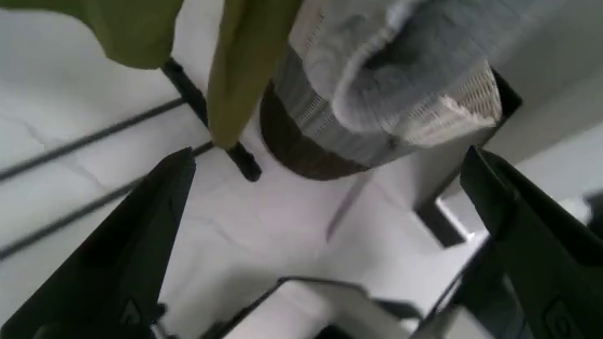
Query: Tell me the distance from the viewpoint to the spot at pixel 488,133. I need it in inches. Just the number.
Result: 52.4
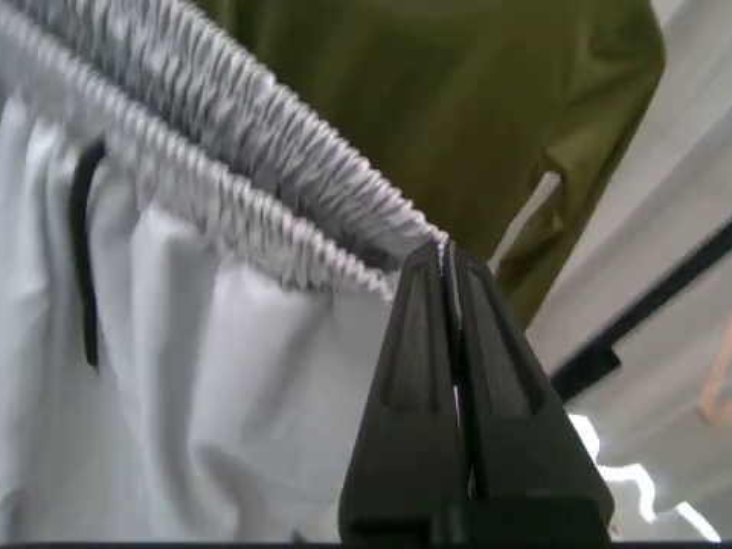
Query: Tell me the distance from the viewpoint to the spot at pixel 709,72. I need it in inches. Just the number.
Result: 31.9
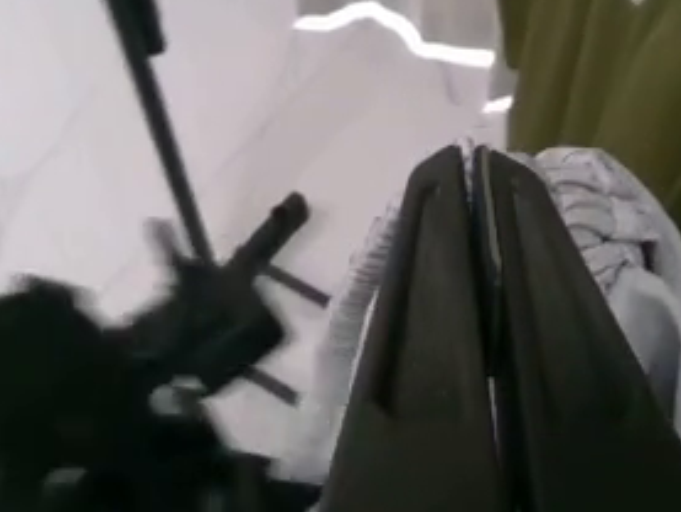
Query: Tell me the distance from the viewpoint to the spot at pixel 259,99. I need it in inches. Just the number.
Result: 54.7
